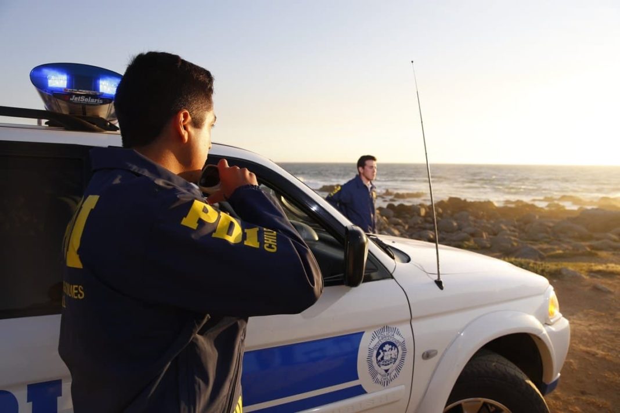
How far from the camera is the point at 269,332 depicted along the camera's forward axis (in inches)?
68.4

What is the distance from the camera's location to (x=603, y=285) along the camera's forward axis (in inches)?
260

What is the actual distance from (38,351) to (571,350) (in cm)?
478

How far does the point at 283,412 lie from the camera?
1762 millimetres

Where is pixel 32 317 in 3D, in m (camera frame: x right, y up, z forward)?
(-0.96, -0.38, 1.48)

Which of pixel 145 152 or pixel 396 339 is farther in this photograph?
pixel 396 339

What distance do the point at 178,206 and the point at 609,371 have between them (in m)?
4.52

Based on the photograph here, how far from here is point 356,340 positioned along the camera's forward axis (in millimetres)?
1927

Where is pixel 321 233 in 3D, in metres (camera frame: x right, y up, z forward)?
(0.07, -0.16, 2.55)

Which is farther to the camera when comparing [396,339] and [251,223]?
[396,339]

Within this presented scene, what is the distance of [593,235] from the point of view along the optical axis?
15.4 meters

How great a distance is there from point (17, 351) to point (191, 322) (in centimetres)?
78

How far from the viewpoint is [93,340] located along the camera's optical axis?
100 centimetres

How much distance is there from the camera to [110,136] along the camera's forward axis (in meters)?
1.74

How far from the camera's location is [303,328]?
1807 millimetres

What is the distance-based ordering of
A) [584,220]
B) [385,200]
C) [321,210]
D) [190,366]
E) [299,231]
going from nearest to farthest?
[190,366]
[321,210]
[299,231]
[584,220]
[385,200]

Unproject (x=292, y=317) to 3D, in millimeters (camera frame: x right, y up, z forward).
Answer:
(-74, -465, 1793)

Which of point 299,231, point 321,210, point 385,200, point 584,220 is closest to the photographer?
point 321,210

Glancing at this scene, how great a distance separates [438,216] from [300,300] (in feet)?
72.0

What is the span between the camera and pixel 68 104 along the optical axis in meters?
1.74

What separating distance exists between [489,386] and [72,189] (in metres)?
2.21

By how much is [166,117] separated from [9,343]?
95cm

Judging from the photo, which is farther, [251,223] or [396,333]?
[396,333]
